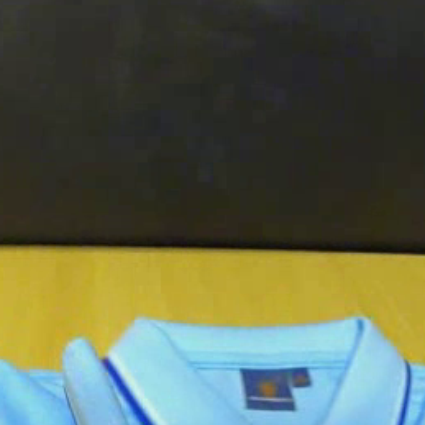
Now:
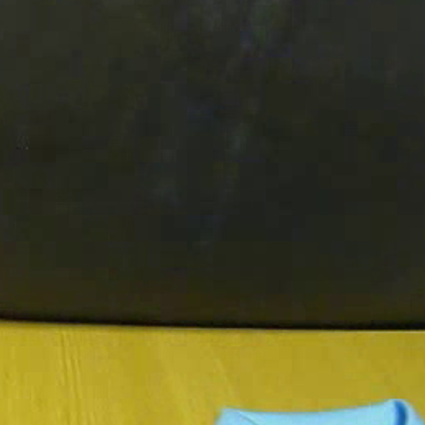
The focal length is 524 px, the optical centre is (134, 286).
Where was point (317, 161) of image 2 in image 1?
[236, 60]
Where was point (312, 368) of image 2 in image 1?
[271, 288]
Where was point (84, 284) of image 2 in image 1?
[20, 204]
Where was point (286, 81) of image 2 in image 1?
out of view
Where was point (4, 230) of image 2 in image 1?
out of view
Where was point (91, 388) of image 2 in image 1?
[16, 299]
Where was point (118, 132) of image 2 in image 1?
[18, 51]
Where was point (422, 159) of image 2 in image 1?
[368, 54]
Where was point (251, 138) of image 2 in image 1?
[154, 42]
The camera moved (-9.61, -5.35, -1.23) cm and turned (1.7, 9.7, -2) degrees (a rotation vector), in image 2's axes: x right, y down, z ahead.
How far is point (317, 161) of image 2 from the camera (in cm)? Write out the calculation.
In image 1: (236, 60)
Lens distortion: too large to triangulate
Depth by eye: about 30.2 cm
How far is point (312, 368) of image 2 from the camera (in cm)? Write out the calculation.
In image 1: (271, 288)
Lens distortion: too large to triangulate
Depth by eye: about 35.8 cm
